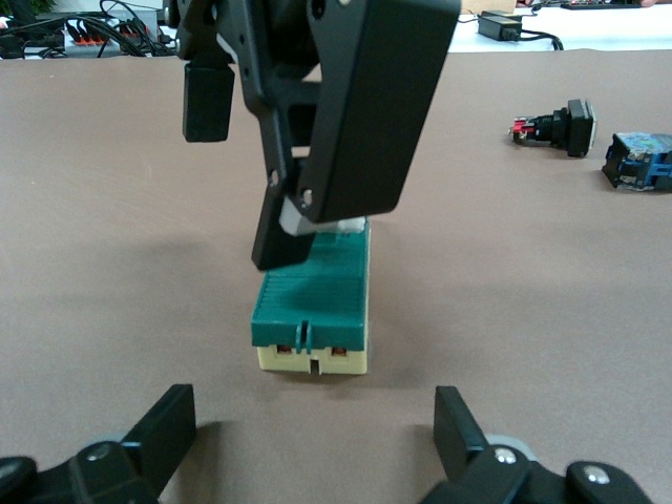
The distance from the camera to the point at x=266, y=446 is 142 mm.
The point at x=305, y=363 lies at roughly 160 mm from the camera.
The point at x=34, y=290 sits 211 mm from the camera.
